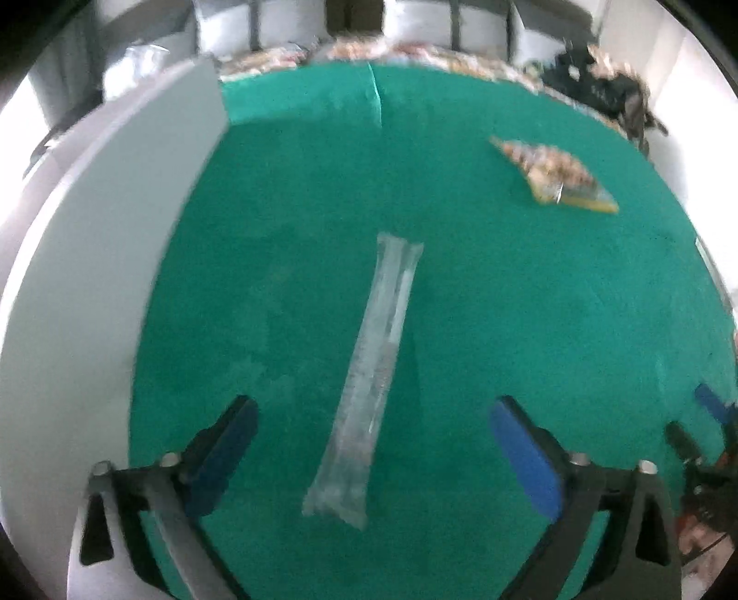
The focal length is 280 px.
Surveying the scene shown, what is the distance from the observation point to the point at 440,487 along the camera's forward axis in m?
0.12

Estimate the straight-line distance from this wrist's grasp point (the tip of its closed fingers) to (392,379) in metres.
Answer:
0.01

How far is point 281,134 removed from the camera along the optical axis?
0.23 m

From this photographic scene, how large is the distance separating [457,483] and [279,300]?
0.451 feet

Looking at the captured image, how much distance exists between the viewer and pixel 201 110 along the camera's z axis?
0.590 feet

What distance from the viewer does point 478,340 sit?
0.15m

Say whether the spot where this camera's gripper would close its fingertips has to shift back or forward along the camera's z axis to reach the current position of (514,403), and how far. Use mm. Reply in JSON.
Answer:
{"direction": "back", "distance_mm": 33}

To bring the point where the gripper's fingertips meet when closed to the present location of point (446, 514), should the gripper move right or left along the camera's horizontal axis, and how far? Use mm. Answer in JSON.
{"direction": "right", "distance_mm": 36}

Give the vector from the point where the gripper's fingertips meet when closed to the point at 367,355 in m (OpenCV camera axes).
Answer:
(-0.002, -0.015, 0.015)

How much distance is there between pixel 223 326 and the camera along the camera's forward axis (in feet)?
0.48

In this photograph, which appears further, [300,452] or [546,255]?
[546,255]

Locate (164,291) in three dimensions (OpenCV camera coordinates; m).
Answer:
(-0.141, -0.017, 0.155)

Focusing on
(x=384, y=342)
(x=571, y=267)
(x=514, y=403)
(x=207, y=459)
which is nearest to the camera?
(x=207, y=459)

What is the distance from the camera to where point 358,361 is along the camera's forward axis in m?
0.14

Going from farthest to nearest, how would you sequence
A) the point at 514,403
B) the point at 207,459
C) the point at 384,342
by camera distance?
the point at 384,342, the point at 514,403, the point at 207,459

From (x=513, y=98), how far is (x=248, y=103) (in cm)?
42.3

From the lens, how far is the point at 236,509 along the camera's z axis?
0.11 meters

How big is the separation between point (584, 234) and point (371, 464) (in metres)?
0.25

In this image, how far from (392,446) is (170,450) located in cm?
12.2

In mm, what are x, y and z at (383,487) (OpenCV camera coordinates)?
(5, 81, 118)

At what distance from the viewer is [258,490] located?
11.3 centimetres

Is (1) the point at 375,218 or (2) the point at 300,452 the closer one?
(2) the point at 300,452

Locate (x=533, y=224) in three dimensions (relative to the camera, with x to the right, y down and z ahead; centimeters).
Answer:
(13.0, -7.4, 19.4)

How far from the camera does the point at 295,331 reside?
14.9 cm

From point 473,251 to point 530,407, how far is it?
0.10 meters

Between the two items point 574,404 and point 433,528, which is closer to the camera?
point 433,528

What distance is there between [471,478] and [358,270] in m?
0.13
